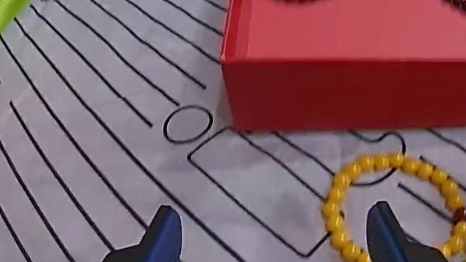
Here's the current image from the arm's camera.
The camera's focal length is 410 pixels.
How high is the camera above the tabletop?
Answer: ~166mm
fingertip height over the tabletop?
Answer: ~44mm
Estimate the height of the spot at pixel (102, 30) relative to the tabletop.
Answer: ~0mm
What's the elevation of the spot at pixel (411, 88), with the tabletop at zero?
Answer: ~33mm
